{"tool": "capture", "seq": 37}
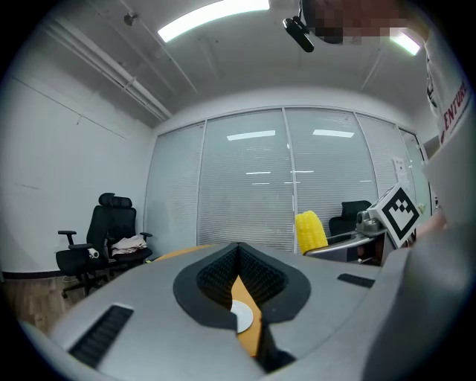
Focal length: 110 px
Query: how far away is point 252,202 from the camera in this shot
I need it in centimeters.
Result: About 111.8 cm from the camera.
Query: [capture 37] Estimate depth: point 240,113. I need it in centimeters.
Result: It's roughly 134.2 cm from the lens.
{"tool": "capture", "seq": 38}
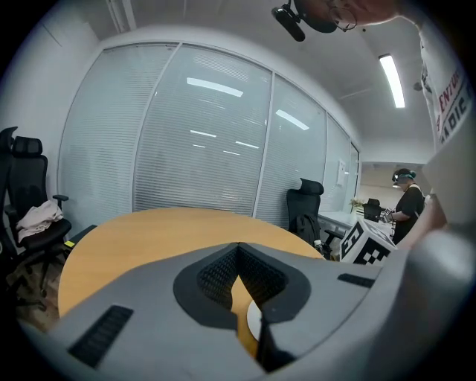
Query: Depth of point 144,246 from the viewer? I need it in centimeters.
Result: Around 29.9 cm.
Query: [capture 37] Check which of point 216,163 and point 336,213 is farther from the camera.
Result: Point 216,163 is further.
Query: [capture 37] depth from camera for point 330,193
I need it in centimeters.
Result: Close to 92.5 cm.
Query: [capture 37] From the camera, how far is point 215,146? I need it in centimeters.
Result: 135.3 cm, roughly.
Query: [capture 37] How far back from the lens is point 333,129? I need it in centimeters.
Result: Depth: 100.1 cm.
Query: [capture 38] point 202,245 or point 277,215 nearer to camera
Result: The nearer one is point 202,245.
